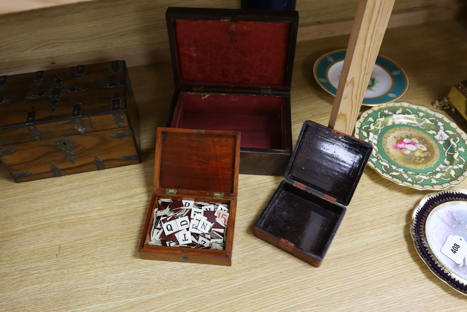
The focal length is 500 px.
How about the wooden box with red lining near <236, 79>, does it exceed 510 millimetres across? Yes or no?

No.

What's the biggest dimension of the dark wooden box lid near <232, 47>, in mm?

About 262 millimetres.

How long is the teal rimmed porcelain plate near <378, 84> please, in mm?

About 224 millimetres.

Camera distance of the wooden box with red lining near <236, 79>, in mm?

About 1107 millimetres.

